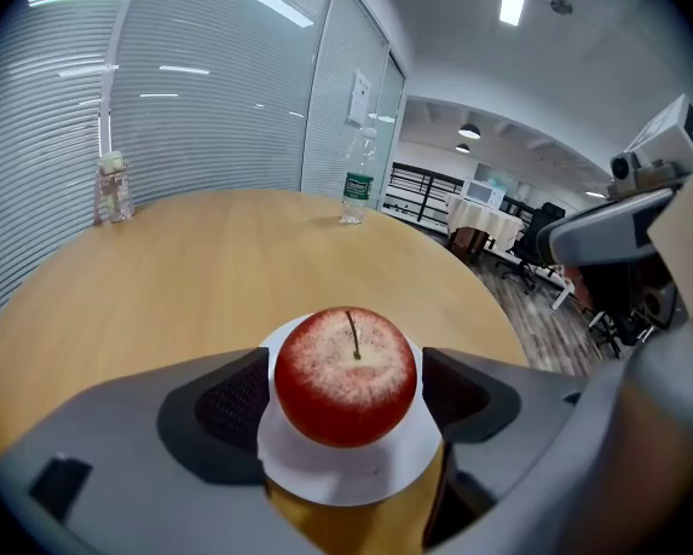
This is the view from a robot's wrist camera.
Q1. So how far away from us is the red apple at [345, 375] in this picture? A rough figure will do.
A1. 7 centimetres

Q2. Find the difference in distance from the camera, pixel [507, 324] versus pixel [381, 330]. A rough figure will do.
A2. 13 centimetres

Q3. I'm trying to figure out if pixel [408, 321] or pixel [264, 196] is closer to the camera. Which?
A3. pixel [408, 321]

